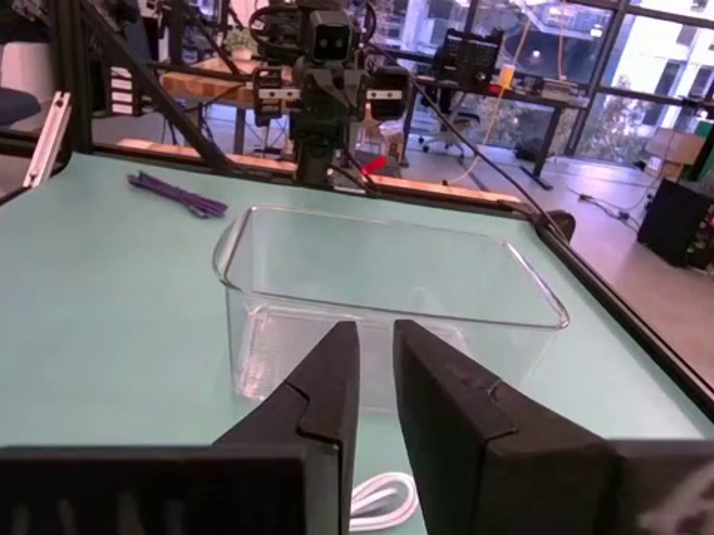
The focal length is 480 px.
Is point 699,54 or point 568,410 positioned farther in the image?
point 699,54

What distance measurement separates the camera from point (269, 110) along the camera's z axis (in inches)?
22.27

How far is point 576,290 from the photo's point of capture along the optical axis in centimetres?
57.8

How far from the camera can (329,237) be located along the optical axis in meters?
0.426

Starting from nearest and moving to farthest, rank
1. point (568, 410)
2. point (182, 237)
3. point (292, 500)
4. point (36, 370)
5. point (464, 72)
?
1. point (292, 500)
2. point (36, 370)
3. point (568, 410)
4. point (182, 237)
5. point (464, 72)

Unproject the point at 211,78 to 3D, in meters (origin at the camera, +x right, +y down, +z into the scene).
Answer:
(-0.493, -0.644, 1.578)

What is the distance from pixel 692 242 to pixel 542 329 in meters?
3.249

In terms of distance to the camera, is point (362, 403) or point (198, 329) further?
point (198, 329)

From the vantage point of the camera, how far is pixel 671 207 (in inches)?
119.85

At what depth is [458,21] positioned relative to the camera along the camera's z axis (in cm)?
354.1

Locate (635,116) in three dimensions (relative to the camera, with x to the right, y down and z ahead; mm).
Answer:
(2409, -1306, 4127)

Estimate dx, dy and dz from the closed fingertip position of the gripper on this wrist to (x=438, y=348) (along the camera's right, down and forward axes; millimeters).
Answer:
(8, -2, -23)

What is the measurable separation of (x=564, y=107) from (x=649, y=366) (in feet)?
12.247

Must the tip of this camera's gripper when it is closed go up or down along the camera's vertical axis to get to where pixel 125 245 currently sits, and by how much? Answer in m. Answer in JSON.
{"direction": "up", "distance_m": 0.040}

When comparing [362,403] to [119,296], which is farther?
[119,296]

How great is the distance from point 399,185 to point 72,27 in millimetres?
512

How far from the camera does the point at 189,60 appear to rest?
68.41 inches

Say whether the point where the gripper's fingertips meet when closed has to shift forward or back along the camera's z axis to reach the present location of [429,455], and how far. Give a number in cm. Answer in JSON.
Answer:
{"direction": "back", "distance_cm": 3.1}

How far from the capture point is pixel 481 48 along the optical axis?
3426 millimetres

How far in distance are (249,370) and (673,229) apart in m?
3.397

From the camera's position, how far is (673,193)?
304.4 centimetres

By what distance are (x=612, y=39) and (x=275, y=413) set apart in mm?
4613

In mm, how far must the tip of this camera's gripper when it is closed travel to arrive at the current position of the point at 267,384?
246

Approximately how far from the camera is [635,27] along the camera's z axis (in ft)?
12.427

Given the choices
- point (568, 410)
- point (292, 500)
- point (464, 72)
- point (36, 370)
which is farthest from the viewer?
point (464, 72)

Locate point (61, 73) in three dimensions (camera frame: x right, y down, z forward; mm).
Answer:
(-402, -264, 620)

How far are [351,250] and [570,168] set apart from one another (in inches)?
174.13
